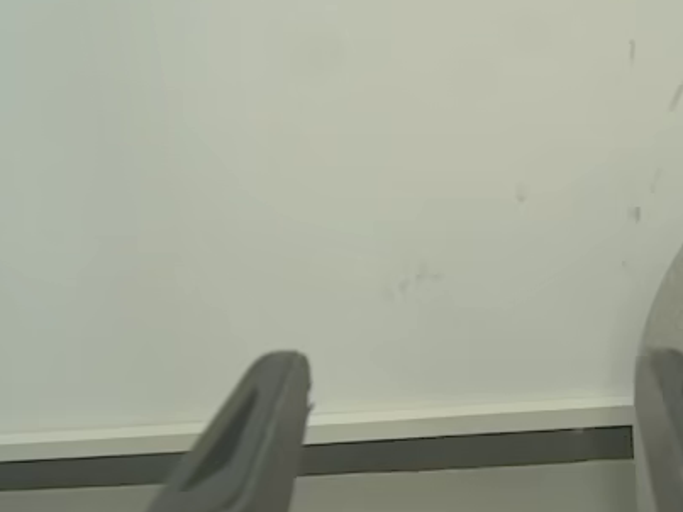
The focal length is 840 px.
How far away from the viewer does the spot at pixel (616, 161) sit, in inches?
Roughly 24.5 inches.
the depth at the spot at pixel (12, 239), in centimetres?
The camera is 75.9 centimetres from the spot at pixel (12, 239).
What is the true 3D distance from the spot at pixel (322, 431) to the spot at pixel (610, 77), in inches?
~16.1 inches
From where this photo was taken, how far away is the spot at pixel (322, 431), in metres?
That's 0.775 metres.
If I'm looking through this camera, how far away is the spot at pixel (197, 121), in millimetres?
Depth: 678 millimetres.
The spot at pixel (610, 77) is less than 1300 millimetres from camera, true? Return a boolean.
true
